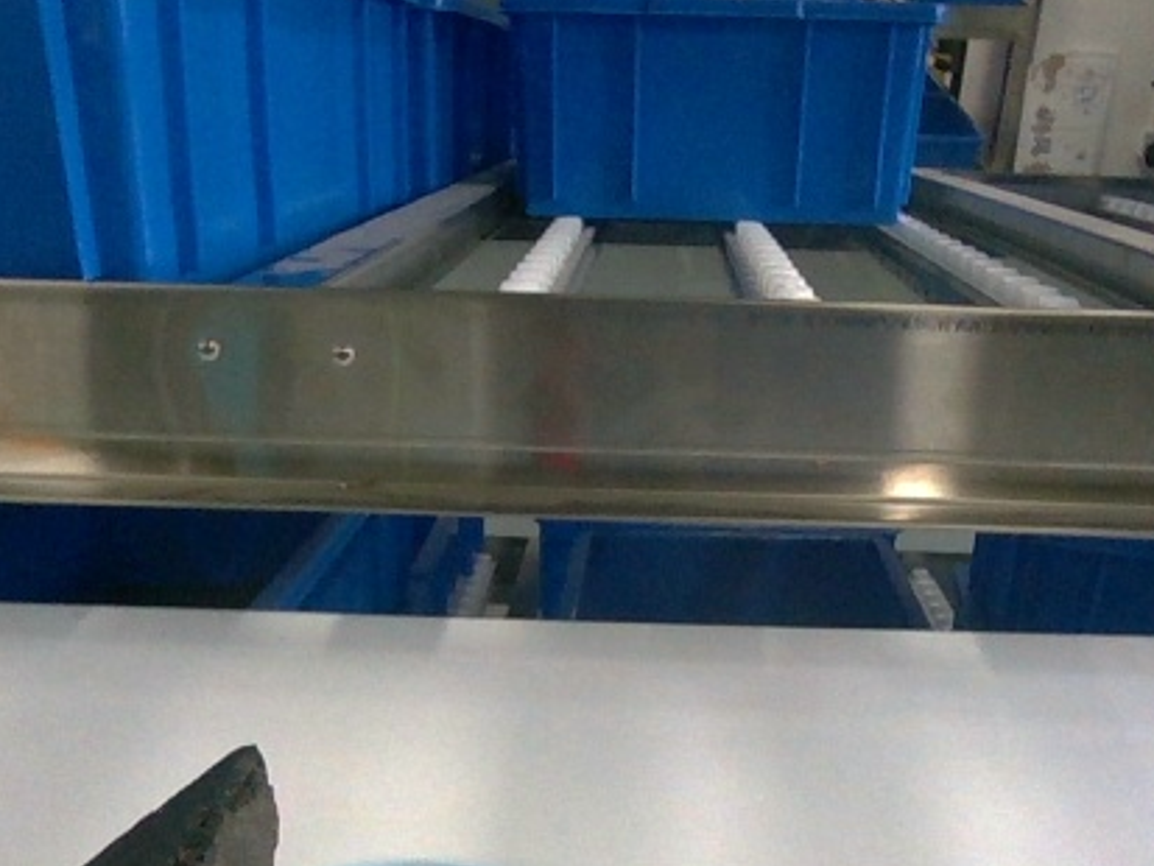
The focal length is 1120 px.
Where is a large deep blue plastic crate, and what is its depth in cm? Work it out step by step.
Location: (630, 127)
Endpoints: (521, 103), (917, 114)
Apparent span = √((917 − 521)² + (114 − 103)²) = 396 px
Physical span ≈ 32.6 cm
Depth = focal length × physical span / apparent span = 1120 × 32.6 / 396 = 92.2 cm
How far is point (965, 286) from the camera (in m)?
0.76
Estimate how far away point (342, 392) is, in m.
0.47
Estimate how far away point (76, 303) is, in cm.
45.7
